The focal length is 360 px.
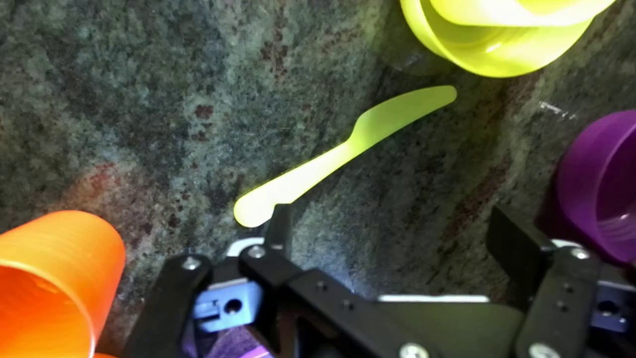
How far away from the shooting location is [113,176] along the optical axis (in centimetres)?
22.7

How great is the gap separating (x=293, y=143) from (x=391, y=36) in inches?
3.71

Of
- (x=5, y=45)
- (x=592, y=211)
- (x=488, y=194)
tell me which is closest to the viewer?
(x=5, y=45)

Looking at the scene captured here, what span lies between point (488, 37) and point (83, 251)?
0.897ft

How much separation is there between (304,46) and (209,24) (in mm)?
57

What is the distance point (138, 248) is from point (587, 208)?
30.9 cm

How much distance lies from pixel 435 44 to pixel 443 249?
16.4 centimetres

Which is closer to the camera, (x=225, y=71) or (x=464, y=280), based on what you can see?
(x=225, y=71)

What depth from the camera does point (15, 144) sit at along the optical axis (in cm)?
21.1

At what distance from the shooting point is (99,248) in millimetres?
197

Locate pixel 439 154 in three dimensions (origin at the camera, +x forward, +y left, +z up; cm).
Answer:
(26.7, -8.7, 1.9)

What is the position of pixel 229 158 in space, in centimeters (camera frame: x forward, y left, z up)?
(23.7, 6.0, 1.5)

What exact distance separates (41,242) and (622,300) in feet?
0.754

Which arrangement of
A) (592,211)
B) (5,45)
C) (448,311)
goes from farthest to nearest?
1. (592,211)
2. (5,45)
3. (448,311)

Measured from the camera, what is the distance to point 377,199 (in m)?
0.267

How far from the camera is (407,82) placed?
0.247 metres

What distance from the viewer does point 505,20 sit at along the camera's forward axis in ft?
0.547

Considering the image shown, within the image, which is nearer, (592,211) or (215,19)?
(215,19)

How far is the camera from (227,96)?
227 mm

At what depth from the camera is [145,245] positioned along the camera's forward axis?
9.55 inches

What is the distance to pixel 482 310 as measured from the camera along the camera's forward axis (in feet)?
0.304

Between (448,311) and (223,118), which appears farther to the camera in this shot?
(223,118)

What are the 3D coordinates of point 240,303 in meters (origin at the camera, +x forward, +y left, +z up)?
(0.115, 0.025, -0.039)
